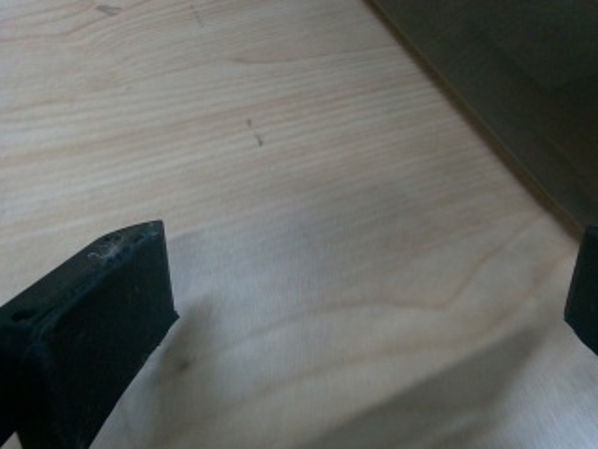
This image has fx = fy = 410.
Question: Estimate how far the point at [408, 150] lies from the point at [253, 57] in the physical scene. I need it in cm.
Answer: My estimate is 6.9 cm.

Question: What is the depth value of the point at [453, 260] (cm)?
Answer: The point at [453, 260] sits about 11.2 cm away.

Question: The point at [443, 180] is how far from the point at [443, 158] (cm)?
Answer: About 0.9 cm apart.

Question: Work out how far the point at [249, 128] is from the camera's viewpoint. I need it in cm.
Answer: About 13.6 cm from the camera.

